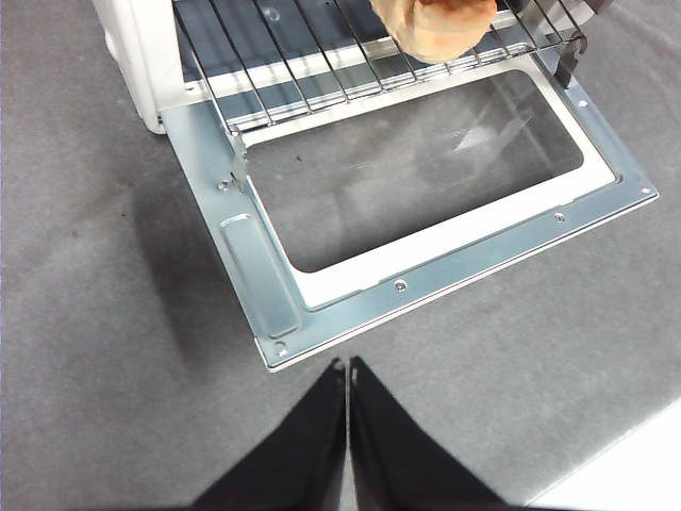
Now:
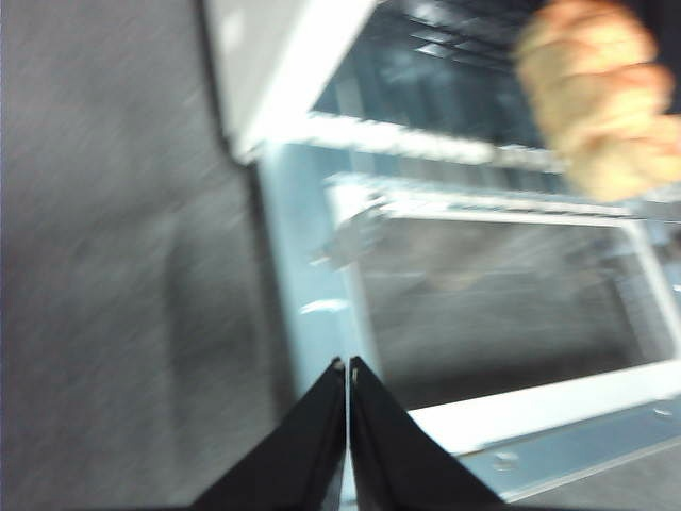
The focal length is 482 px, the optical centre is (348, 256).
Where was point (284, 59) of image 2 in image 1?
[129, 56]
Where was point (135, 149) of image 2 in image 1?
[88, 154]
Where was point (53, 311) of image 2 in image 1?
[70, 279]
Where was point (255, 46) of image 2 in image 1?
[118, 51]
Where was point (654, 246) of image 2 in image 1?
[553, 73]
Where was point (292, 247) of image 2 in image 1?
[203, 185]
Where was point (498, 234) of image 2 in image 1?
[409, 114]
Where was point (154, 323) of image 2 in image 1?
[139, 267]
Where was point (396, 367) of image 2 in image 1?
[332, 247]
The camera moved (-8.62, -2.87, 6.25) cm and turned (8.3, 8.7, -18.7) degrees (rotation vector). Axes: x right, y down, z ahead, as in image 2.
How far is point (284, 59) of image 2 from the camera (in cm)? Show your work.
Match in image 1: (129, 56)
Lens distortion: small
Without the rotation = (129, 56) rotated by (-8.3, -8.7, 18.7) degrees = (120, 51)
Disparity in x = 120 - 284 = -164 px
Pixels from centre = 120 - 348 = -228 px
Depth = (focal length * move right - pixels from centre * move ahead) / disparity = (482 * (-8.62) - (-228) * 6.25) / (-164) = (-4154.84 - (-1425)) / (-164) = -2729.84 / (-164) = 16.6 cm
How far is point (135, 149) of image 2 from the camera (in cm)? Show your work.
Match in image 1: (88, 154)
Lens distortion: small
Without the rotation = (88, 154) rotated by (-8.3, -8.7, 18.7) degrees = (37, 124)
Disparity in x = 37 - 135 = -98 px
Pixels from centre = 37 - 348 = -311 px
Depth = (focal length * move right - pixels from centre * move ahead) / disparity = (482 * (-8.62) - (-311) * 6.25) / (-98) = (-4154.84 - (-1943.75)) / (-98) = -2211.09 / (-98) = 22.6 cm
